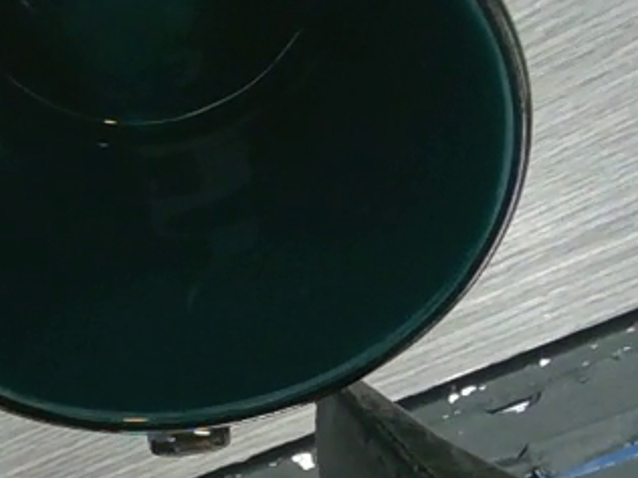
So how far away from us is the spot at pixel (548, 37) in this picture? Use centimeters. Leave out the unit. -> 20.5
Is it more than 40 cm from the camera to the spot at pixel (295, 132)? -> no
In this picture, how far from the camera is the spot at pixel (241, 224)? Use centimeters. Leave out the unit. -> 15.9
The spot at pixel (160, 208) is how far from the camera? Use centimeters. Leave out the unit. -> 16.4
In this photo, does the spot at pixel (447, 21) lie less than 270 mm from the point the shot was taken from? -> yes
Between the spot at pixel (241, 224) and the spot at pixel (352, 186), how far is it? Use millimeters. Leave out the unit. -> 23
